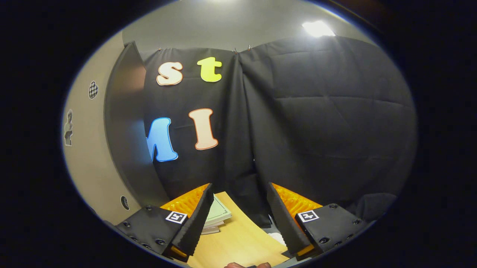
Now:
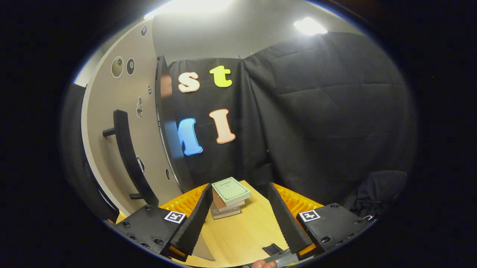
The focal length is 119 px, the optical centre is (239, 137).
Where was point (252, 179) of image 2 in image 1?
[234, 190]
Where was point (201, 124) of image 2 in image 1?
[178, 125]
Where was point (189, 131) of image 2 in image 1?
[163, 133]
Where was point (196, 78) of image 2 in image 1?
[180, 69]
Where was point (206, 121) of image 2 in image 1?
[184, 122]
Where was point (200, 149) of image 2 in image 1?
[175, 156]
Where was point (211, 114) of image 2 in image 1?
[191, 114]
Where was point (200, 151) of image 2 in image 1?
[175, 158]
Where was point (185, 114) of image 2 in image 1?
[159, 112]
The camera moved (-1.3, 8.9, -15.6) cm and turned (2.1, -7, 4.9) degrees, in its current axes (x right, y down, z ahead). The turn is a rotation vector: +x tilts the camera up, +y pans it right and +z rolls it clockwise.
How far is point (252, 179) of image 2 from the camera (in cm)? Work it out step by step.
In image 1: (234, 190)
Lens distortion: too large to triangulate
Depth: about 110.4 cm
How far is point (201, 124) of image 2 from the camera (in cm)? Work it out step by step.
In image 1: (178, 125)
Lens distortion: too large to triangulate
Depth: about 90.4 cm
